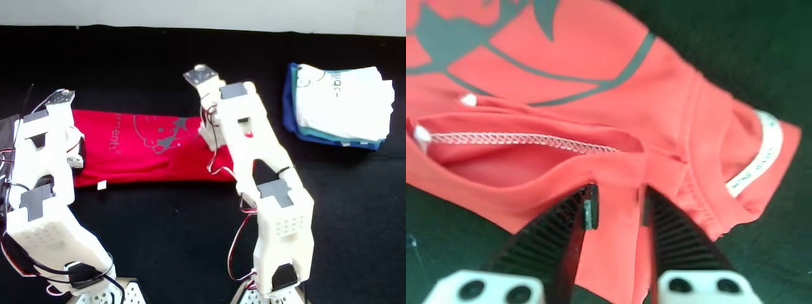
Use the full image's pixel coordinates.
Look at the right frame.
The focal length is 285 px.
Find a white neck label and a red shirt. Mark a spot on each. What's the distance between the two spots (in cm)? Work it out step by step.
White neck label: at (759, 158), depth ≈ 13.2 cm
Red shirt: at (565, 57), depth ≈ 12.9 cm
Gap in the image plane ≈ 10.0 cm
Depth gap = 13.2 - 12.9 = 0.3 cm
Distance = √(gap in the image plane² + depth gap²) = √(10.0² + 0.3²) = 10.0 cm
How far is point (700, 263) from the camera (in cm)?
8.5
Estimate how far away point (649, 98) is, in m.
0.13
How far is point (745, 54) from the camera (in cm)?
13.5
